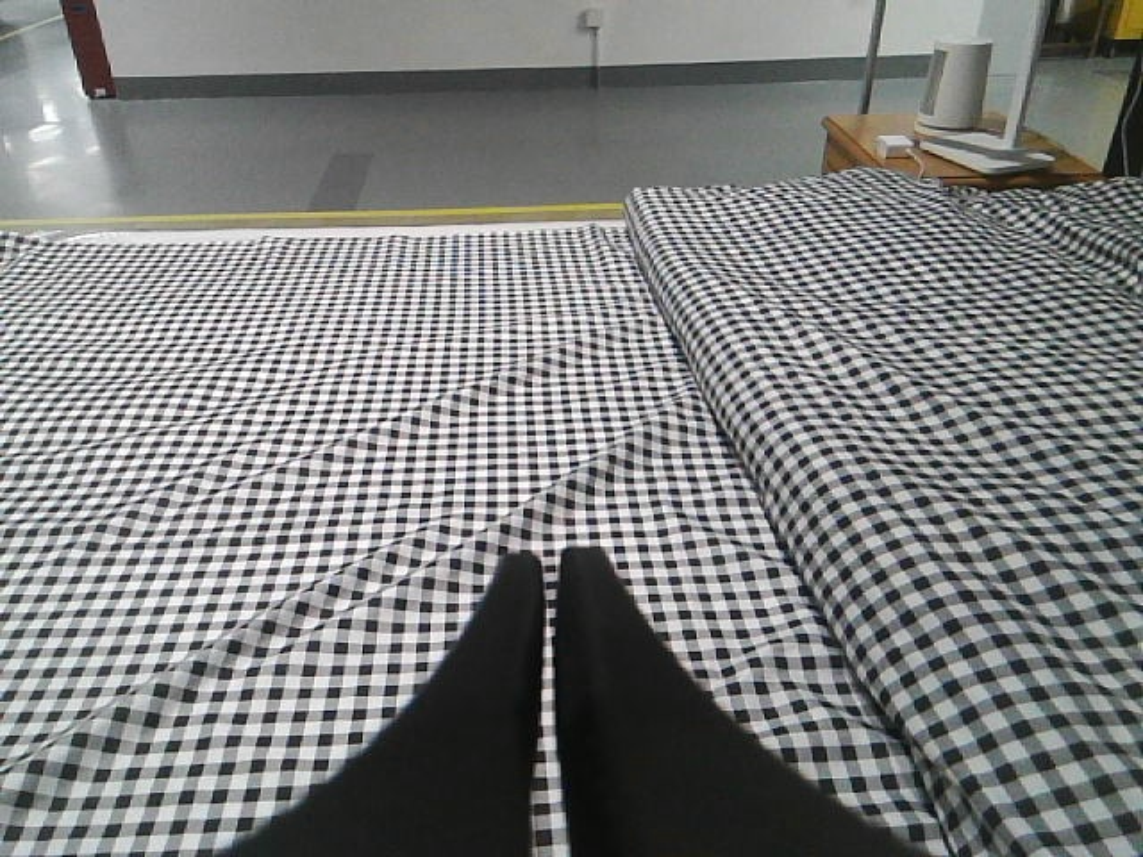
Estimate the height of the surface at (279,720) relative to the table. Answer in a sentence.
The surface at (279,720) is 0.0 centimetres above the table.
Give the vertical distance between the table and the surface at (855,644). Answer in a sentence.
The surface at (855,644) is 3.3 centimetres above the table.
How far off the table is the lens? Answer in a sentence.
The camera is 51.3 centimetres above the table.
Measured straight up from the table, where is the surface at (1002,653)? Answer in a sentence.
Measured up from the table, the surface at (1002,653) is at 8.2 centimetres.
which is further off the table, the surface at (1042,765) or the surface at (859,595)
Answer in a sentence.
The one that's higher is the surface at (1042,765).
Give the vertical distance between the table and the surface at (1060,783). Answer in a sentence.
Measured up from the table, the surface at (1060,783) is at 7.4 centimetres.
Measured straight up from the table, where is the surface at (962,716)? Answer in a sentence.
Relative to the table, the height of the surface at (962,716) is 6.6 centimetres.
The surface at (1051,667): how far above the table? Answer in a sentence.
Measured up from the table, the surface at (1051,667) is at 8.4 centimetres.
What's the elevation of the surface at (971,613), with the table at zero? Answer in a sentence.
Measured up from the table, the surface at (971,613) is at 8.3 centimetres.
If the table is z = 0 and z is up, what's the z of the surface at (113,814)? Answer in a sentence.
Measured up from the table, the surface at (113,814) is at 0.0 centimetres.
